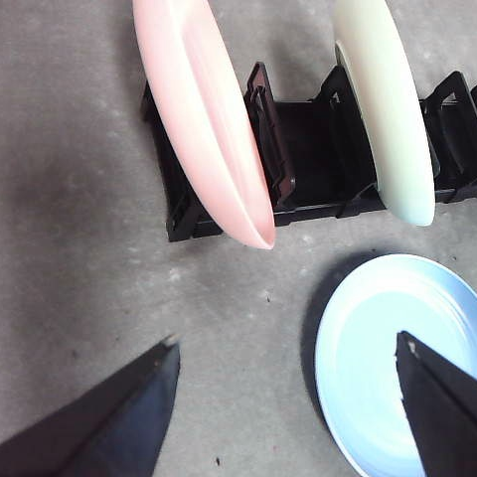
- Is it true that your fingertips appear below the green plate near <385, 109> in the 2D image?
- Yes
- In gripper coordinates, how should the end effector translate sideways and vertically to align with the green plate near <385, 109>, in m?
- 0.060 m to the right, 0.047 m up
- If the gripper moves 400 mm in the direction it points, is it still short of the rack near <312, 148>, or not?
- No
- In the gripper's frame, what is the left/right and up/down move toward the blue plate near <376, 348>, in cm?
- 7.5 cm to the right, 15.7 cm down
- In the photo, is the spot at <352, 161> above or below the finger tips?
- Above
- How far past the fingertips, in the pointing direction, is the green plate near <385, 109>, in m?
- Approx. 0.193 m
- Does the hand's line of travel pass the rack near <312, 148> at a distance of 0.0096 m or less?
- No
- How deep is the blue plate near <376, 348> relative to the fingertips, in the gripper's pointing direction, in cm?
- Approx. 23.2 cm
